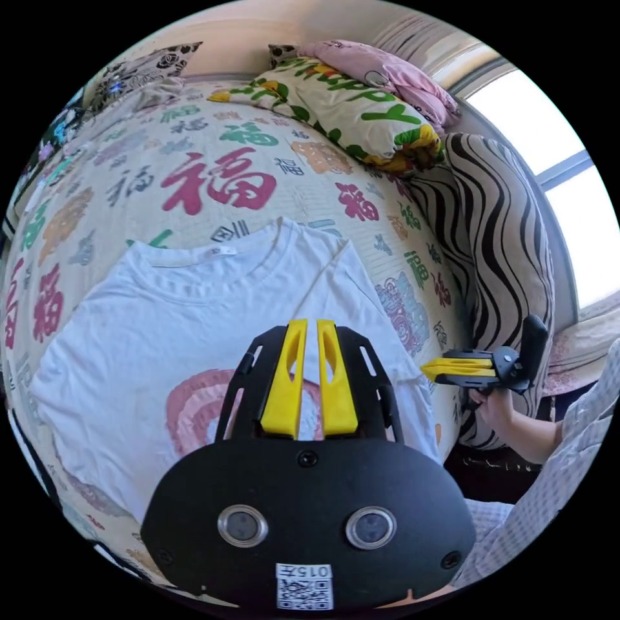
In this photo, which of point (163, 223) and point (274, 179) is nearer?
point (163, 223)

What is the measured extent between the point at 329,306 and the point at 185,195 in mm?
323

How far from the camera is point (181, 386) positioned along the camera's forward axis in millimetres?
175

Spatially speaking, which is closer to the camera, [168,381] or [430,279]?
[168,381]

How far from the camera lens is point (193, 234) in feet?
0.721

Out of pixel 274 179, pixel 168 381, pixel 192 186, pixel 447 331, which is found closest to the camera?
pixel 168 381

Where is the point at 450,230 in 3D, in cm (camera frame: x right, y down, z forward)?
(51.3, -32.6, 52.0)

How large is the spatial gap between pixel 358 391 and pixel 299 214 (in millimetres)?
330

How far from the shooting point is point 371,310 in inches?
12.82

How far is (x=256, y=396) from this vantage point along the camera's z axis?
0.230 ft

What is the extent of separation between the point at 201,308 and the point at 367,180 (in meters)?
0.589

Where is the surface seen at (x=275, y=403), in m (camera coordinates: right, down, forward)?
(-0.016, 0.035, 0.069)

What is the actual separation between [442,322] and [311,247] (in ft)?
1.435

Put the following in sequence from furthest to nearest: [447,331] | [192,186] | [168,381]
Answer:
[447,331]
[192,186]
[168,381]

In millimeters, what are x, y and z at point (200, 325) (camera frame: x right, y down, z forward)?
(-143, 11, 202)

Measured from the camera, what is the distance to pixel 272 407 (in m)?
0.067

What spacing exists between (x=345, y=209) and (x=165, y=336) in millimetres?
419

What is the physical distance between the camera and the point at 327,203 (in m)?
0.352

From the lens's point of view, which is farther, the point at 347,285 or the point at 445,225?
the point at 445,225

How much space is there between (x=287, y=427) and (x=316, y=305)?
0.745 ft

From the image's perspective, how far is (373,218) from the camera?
1.353 feet

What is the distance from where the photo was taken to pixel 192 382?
18.2 cm

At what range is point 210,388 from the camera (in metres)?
0.190
